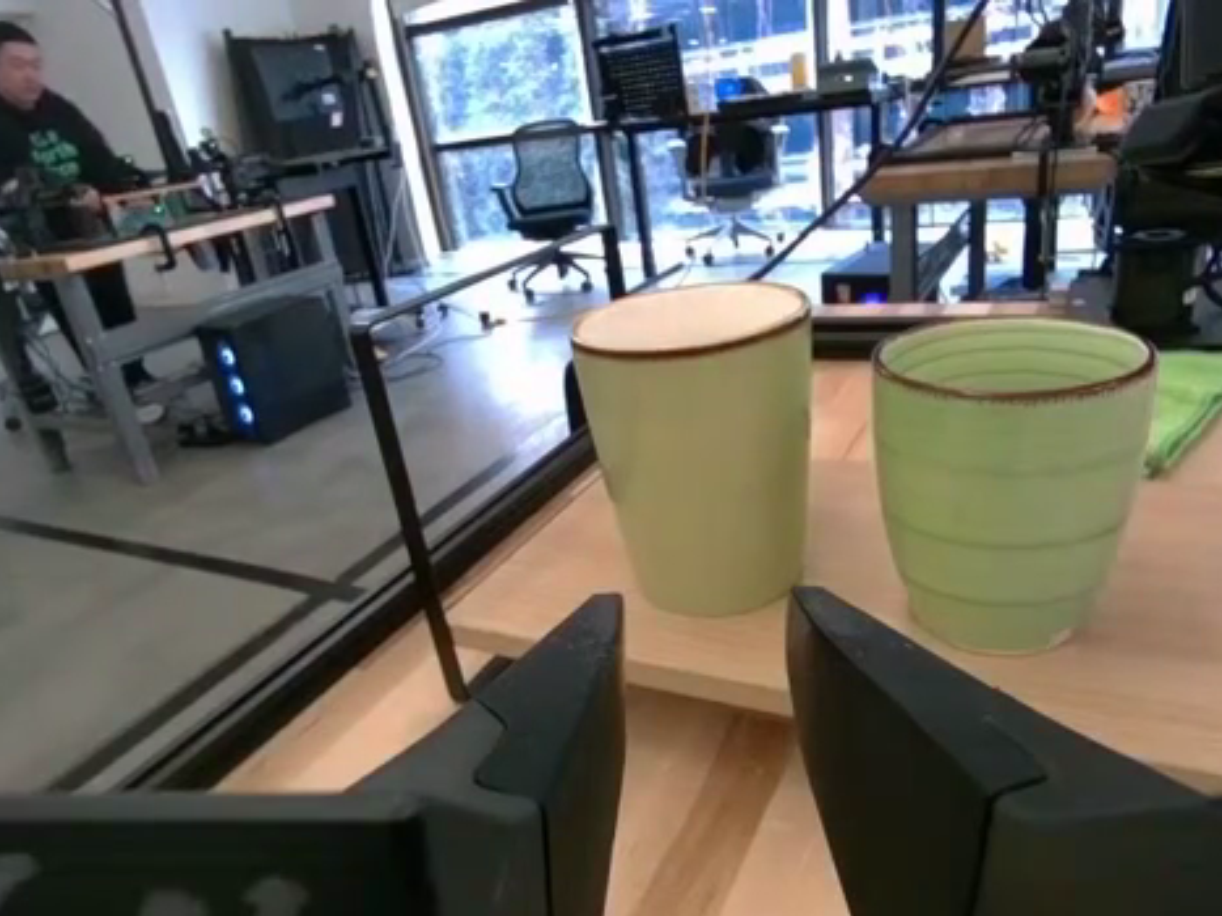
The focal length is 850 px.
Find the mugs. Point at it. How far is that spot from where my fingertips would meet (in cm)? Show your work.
Where the fingertips would meet: pixel (701, 628), depth ≈ 11.0 cm
Mugs: pixel (1008, 472), depth ≈ 26.1 cm
Ahead = object depth - fingertip depth = 26.1 - 11.0 = 15.1 cm
Right of the fingertips ≈ 10.9 cm
Down from the fingertips ≈ -2.1 cm
Distance = √(ahead² + right² + down²) = √(15.1² + 10.9² + (-2.1)²) = 18.7 cm
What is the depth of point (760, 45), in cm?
409.6
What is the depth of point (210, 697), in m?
1.909
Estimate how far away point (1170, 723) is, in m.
0.262
